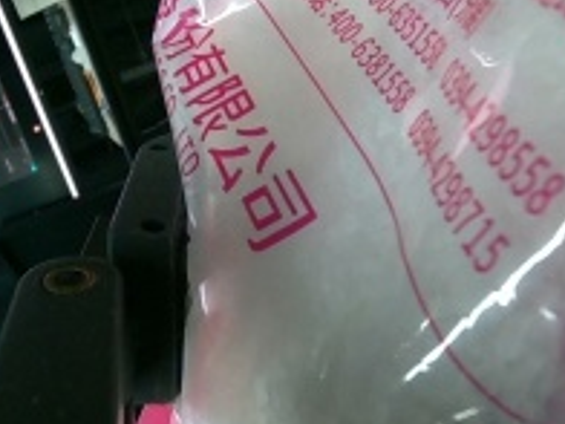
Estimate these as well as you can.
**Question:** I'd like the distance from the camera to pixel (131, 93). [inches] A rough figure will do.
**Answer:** 68 inches

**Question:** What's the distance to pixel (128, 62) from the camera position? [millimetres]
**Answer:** 1776 millimetres

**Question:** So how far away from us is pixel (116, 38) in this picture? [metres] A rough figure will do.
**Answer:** 1.81 metres

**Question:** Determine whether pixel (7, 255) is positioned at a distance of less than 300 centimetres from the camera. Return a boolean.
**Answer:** true

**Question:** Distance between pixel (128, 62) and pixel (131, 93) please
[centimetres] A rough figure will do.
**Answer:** 11 centimetres

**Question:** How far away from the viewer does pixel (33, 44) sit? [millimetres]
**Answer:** 1676 millimetres

